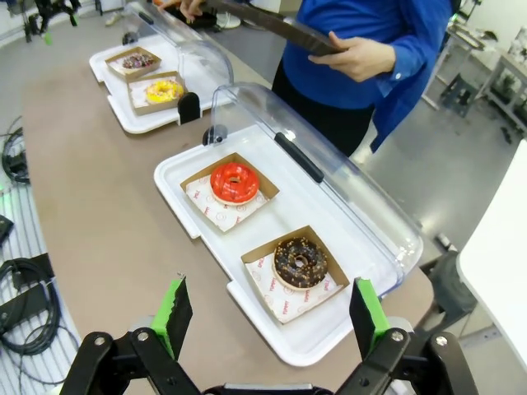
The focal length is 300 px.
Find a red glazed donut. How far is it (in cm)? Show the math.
Position in the image: (235, 183)
Edges: (212, 191), (257, 176)
Span in pixels = sqrt((257 - 212)^2 + (191 - 176)^2) = 47 px
Actual span: about 8.9 cm
Depth = focal length * actual span / span in pixels = 300 * 8.9 / 47 = 56.8 cm
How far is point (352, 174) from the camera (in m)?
0.41
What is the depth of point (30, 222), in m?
0.61
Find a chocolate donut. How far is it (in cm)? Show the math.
Position in the image: (300, 262)
Edges: (272, 266), (326, 260)
Span in pixels = sqrt((326 - 272)^2 + (266 - 260)^2) = 54 px
Actual span: about 9.2 cm
Depth = focal length * actual span / span in pixels = 300 * 9.2 / 54 = 51.1 cm
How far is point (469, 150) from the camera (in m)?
2.47
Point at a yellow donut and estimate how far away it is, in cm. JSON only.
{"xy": [163, 90], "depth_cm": 68.8}
